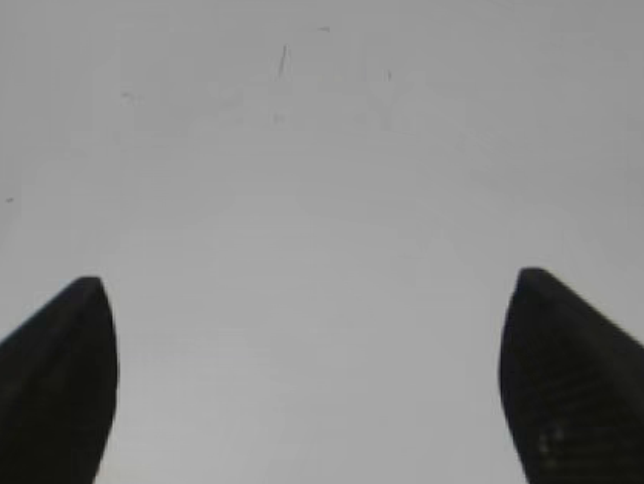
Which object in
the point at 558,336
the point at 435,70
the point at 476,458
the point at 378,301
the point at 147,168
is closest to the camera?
the point at 558,336

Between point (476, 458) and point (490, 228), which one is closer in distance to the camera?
point (476, 458)

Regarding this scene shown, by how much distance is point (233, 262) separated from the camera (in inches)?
15.01

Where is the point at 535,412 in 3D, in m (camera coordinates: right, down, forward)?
(0.030, 0.024, 0.111)

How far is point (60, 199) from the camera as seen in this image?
0.404 meters

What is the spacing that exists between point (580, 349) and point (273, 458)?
251 millimetres

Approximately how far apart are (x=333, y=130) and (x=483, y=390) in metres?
0.168

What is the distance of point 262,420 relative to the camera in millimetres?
337

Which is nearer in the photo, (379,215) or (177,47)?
(379,215)

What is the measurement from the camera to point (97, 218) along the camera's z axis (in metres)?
0.397

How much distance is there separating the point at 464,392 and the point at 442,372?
0.041 ft

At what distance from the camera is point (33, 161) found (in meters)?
0.418

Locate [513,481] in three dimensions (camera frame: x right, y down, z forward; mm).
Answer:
(79, 98, 322)

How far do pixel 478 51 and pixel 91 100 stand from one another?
0.777 feet

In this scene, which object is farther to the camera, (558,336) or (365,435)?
(365,435)

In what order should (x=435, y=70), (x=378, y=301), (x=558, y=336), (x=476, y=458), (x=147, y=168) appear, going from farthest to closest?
(x=435, y=70), (x=147, y=168), (x=378, y=301), (x=476, y=458), (x=558, y=336)

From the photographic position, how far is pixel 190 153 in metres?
0.420

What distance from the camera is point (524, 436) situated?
0.380 ft

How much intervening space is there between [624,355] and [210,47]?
0.412 meters

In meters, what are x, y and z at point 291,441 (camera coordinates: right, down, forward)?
(-0.013, 0.085, 0.332)

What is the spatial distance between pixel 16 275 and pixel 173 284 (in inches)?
3.09

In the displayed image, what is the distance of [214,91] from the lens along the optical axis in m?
0.446

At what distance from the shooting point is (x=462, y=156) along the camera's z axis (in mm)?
416
